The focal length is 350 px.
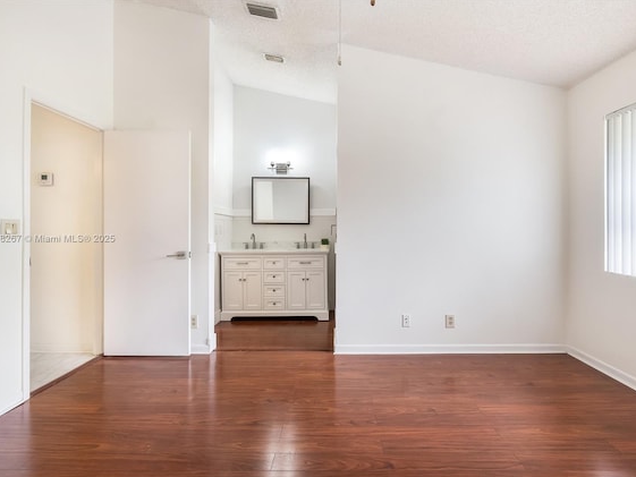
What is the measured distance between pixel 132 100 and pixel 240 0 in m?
1.43

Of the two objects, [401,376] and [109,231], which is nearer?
[401,376]

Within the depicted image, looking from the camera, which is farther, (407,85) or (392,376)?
(407,85)

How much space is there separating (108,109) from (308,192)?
2.69 metres

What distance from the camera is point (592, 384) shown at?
2664 mm

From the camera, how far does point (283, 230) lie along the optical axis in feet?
17.5

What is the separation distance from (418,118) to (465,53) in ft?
2.17

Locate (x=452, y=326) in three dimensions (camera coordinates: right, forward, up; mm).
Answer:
(1340, 3394, -875)

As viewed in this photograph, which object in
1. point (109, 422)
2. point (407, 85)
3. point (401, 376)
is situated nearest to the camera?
point (109, 422)

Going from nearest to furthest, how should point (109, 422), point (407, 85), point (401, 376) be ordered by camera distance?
1. point (109, 422)
2. point (401, 376)
3. point (407, 85)

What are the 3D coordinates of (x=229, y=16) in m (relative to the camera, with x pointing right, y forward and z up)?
(-0.84, 3.38, 2.13)

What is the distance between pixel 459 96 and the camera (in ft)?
11.1

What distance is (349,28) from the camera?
3144mm

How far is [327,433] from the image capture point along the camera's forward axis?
2.07 meters

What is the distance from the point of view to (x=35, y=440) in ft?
6.89

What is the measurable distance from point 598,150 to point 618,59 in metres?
0.71

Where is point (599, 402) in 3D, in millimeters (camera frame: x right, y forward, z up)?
(1992, 2383, -1163)

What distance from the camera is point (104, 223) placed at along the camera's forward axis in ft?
11.3

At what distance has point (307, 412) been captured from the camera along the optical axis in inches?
91.2

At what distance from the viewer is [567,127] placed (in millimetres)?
3294

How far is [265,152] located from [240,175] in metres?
0.51

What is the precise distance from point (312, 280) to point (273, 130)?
2.36 meters
